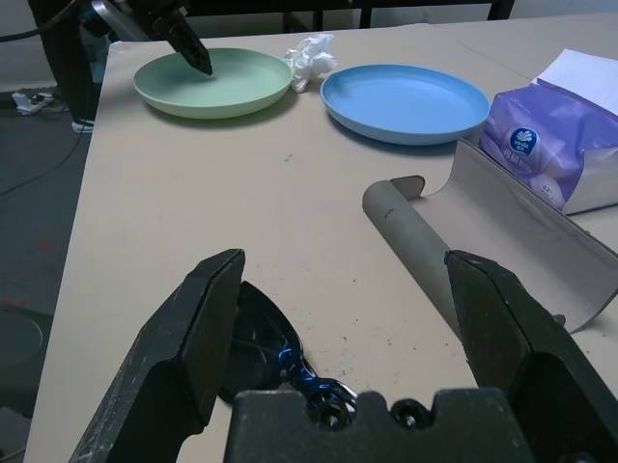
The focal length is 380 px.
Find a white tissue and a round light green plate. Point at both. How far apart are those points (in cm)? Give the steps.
White tissue: at (312, 60), depth ~ 45.4 cm
Round light green plate: at (247, 81), depth ~ 49.7 cm
Offset across the image ~ 8.5 cm
Depth offset = 49.7 - 45.4 = 4.3 cm
Straight-line distance = sqrt(offset across the image**2 + depth offset**2) = sqrt(8.5**2 + 4.3**2) = 9.5 cm
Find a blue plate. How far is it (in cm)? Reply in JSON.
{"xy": [393, 103], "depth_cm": 44.6}
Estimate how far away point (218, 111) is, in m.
0.400
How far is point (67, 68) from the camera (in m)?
1.401
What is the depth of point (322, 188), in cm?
32.7
